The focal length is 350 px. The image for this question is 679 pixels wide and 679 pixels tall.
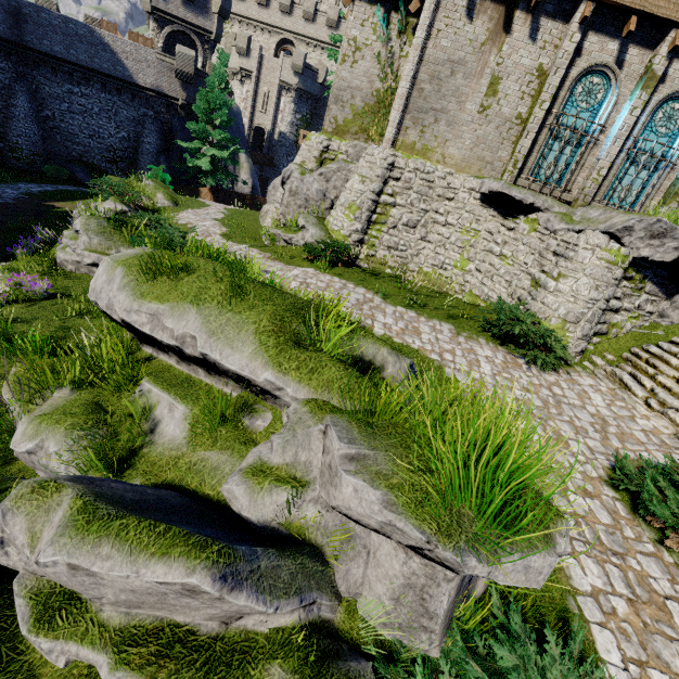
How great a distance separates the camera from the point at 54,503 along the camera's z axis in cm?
274

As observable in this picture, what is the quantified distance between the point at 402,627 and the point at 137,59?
36754 millimetres

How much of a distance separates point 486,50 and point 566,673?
16.3m

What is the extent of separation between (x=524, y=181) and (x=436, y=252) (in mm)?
4234

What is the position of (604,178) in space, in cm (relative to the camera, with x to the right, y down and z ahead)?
(1015, -617, 1337)

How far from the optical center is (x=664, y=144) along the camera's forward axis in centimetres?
1253

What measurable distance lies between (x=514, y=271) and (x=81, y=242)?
1419 cm

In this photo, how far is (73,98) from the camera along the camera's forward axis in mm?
26200

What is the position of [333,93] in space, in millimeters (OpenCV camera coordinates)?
(-274, -11201, 15781)

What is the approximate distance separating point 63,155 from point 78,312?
2720 cm

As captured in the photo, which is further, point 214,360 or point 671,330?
point 671,330

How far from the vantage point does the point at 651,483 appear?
5594 millimetres

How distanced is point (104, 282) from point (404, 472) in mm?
7148

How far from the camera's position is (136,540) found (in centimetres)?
239

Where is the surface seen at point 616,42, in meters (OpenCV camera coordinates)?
(9.34, -10.00, 11.76)

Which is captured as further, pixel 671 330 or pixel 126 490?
pixel 671 330

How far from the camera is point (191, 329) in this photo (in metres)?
5.15

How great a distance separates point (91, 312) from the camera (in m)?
9.81

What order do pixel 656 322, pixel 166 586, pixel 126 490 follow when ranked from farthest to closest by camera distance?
pixel 656 322, pixel 126 490, pixel 166 586

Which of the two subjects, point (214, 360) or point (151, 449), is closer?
point (214, 360)

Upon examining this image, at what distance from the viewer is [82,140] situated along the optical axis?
27611mm

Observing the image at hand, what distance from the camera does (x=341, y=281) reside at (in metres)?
11.0

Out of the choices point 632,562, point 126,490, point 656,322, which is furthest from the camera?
point 656,322
